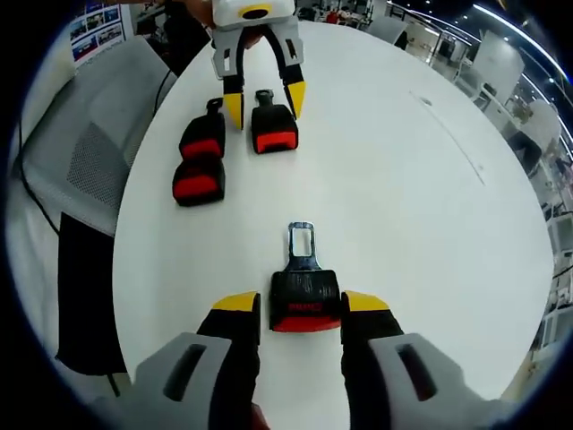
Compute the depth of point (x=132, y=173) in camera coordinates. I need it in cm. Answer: 19.6
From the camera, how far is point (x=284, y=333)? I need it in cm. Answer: 13.0
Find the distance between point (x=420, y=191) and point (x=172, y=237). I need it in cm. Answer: 29.8
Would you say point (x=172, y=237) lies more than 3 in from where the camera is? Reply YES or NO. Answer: YES
